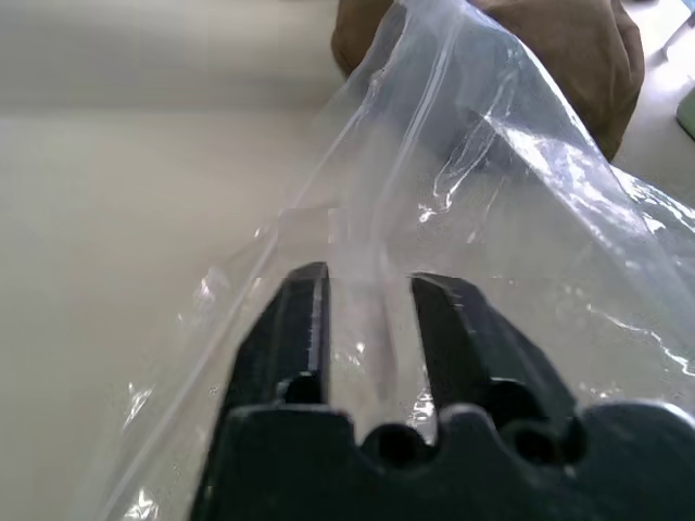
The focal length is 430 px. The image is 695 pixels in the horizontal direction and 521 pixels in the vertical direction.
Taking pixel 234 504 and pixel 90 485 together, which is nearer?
pixel 234 504

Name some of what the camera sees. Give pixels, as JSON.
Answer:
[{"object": "cap", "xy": [365, 32]}]

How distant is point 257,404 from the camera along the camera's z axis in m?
0.066

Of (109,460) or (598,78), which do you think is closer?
(109,460)

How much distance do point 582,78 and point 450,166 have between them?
72 millimetres

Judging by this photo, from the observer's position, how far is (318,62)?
23.0cm

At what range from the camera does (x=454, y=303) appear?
0.272 ft

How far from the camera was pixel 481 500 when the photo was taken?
47 mm

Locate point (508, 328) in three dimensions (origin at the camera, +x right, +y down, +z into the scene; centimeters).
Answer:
(3.0, 1.2, 7.7)

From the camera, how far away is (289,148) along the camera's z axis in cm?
18.3

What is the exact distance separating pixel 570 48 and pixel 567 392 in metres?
0.176

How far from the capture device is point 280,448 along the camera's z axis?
0.055 metres

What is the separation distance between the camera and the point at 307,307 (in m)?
0.081

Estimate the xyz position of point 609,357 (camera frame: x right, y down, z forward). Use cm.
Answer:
(10.0, 3.7, 16.1)

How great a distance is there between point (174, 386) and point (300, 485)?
0.258 feet

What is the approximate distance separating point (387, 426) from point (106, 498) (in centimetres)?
7.5

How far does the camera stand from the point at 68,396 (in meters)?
0.109
